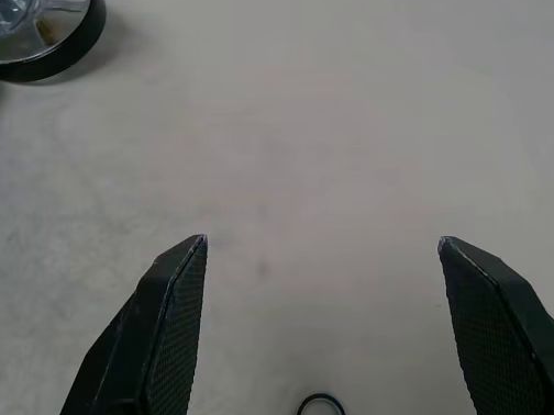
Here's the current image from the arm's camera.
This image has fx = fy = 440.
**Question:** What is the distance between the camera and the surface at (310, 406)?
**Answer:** 0.149 metres

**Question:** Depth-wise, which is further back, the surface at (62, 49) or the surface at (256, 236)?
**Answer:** the surface at (62, 49)

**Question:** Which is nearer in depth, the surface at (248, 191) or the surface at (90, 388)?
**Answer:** the surface at (90, 388)

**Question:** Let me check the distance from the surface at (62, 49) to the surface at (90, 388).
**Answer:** 0.215 metres

